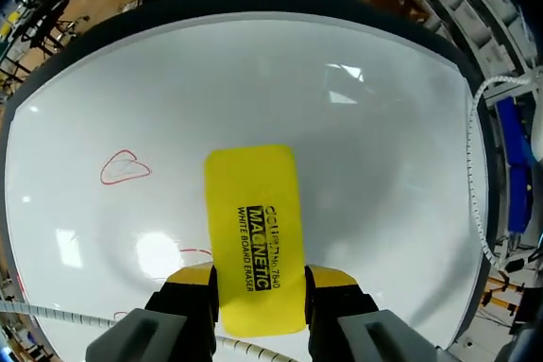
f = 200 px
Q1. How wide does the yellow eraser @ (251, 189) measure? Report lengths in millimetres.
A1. ~45 mm

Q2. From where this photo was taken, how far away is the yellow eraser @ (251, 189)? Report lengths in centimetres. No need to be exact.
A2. ~10 cm

